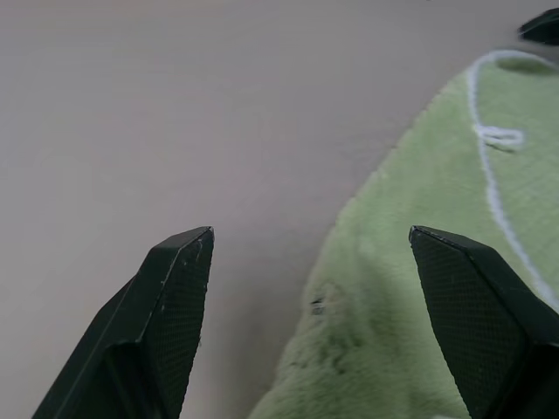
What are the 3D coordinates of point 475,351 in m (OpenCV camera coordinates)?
(0.040, 0.029, 0.070)

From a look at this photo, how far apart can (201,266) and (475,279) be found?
0.211 feet

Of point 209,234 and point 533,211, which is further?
point 533,211

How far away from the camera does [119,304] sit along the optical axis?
2.52 inches

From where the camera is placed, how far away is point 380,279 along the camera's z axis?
0.479 ft

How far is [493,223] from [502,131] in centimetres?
10.7

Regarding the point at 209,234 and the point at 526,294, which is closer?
the point at 526,294

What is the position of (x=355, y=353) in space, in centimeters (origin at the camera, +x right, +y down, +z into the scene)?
(2.6, 5.0, 11.9)

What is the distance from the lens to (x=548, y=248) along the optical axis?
0.19 meters

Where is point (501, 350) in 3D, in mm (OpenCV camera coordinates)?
(41, 26, 63)

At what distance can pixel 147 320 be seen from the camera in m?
0.06

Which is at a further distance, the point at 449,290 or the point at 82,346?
the point at 449,290

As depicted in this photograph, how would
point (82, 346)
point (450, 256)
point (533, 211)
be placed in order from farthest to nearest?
1. point (533, 211)
2. point (450, 256)
3. point (82, 346)

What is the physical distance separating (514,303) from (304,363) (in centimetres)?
7.5

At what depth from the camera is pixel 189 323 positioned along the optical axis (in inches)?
3.09

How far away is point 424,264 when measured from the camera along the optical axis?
97 mm

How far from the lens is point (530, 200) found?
0.703 ft

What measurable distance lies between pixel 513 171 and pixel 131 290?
0.25 meters

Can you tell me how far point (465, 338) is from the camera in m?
0.07

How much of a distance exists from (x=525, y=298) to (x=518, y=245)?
0.507 feet

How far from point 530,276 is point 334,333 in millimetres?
124

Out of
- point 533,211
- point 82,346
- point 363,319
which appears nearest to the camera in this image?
point 82,346

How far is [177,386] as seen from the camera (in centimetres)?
7.1
